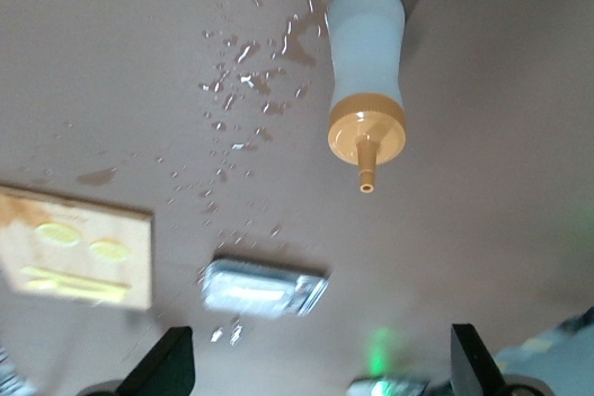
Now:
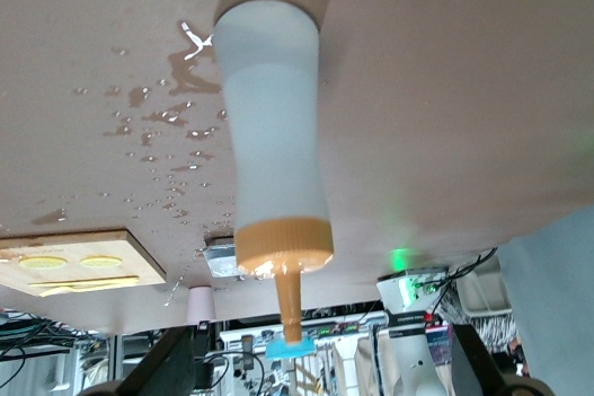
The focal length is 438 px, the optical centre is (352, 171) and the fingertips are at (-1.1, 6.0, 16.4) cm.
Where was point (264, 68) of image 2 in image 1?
[371, 16]
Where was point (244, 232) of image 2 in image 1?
[339, 104]
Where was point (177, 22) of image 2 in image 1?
out of view
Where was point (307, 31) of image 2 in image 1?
[400, 13]
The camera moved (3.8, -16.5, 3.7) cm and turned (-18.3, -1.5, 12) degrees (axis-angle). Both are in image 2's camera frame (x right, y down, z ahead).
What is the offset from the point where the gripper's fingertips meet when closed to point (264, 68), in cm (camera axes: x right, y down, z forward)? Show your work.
Match in image 1: (371, 16)
Lens distortion: small
With the camera's turn undone = (371, 16) rotated by (18.3, 1.5, -12) degrees = (332, -170)
Parallax in y = -170 − 68 = -238 px
Pixels from centre = -170 − 171 = -341 px
Depth = (focal length × move down − pixels from centre × move ahead) ÷ parallax = (438 × (-16.5) − (-341) × 3.7) ÷ (-238) = (-7227 − (-1261.7)) ÷ (-238) = -5965.3 ÷ (-238) = 25.1 cm
Right of the camera = (x − centre x) × depth ÷ focal length = (264 − 352) × 25.1 ÷ 438 = -5.0 cm
Down from the camera = (y − centre y) × depth ÷ focal length = (68 − 171) × 25.1 ÷ 438 = -5.9 cm
Offset = (right, down, depth) − fingertips = (-5.0, -5.9, 25.1) − (-1.1, 6.0, 16.4) = (-3.9, -11.9, 8.7) cm
Between the fingers? no
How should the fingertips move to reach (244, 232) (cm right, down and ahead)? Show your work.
Match in image 1: (339, 104)
Lens distortion: small
With the camera's turn undone = (339, 104) rotated by (18.3, 1.5, -12) degrees = (319, -47)
Parallax in y = -47 − 232 = -279 px
Pixels from centre = -47 − 171 = -218 px
Depth = (focal length × move down − pixels from centre × move ahead) ÷ parallax = (438 × (-16.5) − (-218) × 3.7) ÷ (-279) = (-7227 − (-806.6)) ÷ (-279) = -6420.4 ÷ (-279) = 23.0 cm
Right of the camera = (x − centre x) × depth ÷ focal length = (244 − 352) × 23.0 ÷ 438 = -5.7 cm
Down from the camera = (y − centre y) × depth ÷ focal length = (232 − 171) × 23.0 ÷ 438 = 3.2 cm
Offset = (right, down, depth) − fingertips = (-5.7, 3.2, 23.0) − (-1.1, 6.0, 16.4) = (-4.6, -2.8, 6.6) cm
Between the fingers? no
